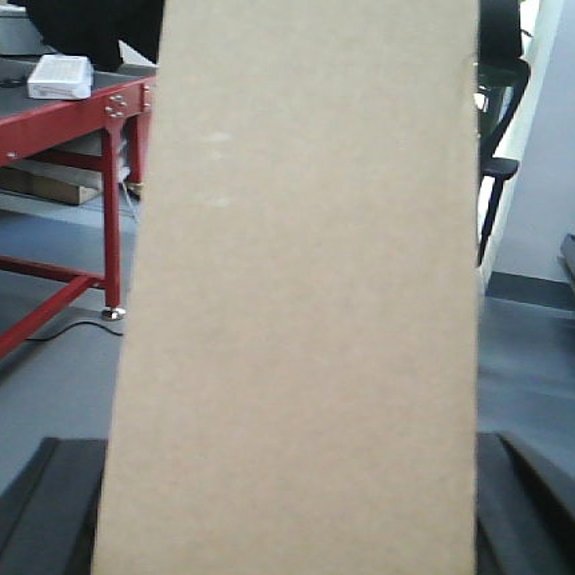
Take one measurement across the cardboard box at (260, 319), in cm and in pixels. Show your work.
True size: about 4.3 cm
Edges: (128, 319), (477, 321)
Apparent size = sqrt((477 - 128)^2 + (321 - 319)^2) = 349 px
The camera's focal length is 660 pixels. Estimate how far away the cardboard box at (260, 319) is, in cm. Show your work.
Depth = focal length * true size / apparent size = 660 * 4.3 / 349 = 8.1 cm
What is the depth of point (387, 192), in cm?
8.4
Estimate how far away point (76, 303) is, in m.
2.355
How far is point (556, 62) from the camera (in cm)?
226.7
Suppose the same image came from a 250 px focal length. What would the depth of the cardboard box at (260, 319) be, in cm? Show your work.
Depth = focal length * true size / apparent size = 250 * 4.3 / 349 = 3.1 cm
